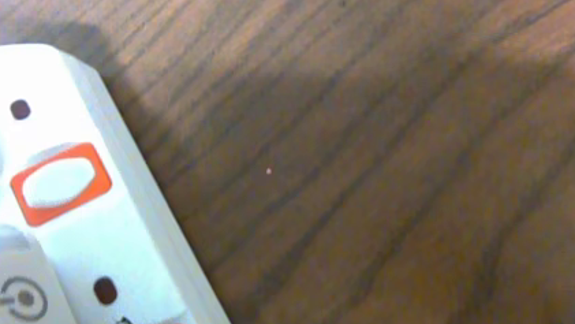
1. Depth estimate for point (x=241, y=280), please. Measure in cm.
I'd say 12.3 cm.
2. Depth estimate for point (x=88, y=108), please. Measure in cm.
I'd say 12.7 cm.
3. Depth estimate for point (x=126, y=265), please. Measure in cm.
I'd say 11.1 cm.
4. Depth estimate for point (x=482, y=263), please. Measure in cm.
I'd say 10.4 cm.
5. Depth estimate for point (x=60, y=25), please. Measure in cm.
I'd say 15.8 cm.
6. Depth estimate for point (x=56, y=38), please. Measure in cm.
I'd say 15.8 cm.
